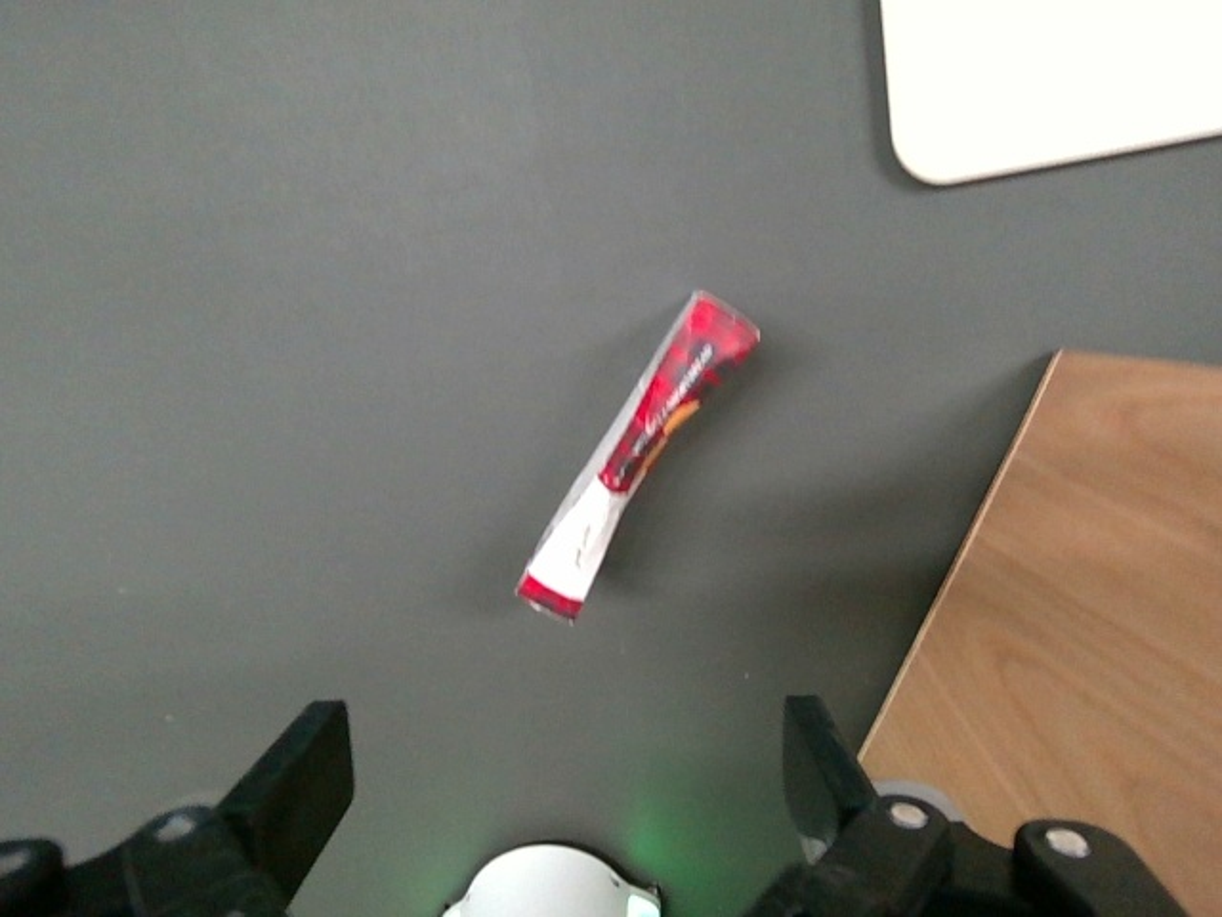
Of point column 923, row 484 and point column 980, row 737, point column 923, row 484 is lower.
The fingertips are 14.7 inches off the table.
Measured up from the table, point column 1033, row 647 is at 4.9 inches.
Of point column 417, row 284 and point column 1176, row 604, point column 417, row 284 is lower.
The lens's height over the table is 20.3 inches.
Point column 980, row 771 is 5.3 inches above the table.
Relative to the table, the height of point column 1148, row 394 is 4.2 inches.
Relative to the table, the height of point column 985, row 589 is 2.3 inches.
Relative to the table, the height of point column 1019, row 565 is 3.1 inches.
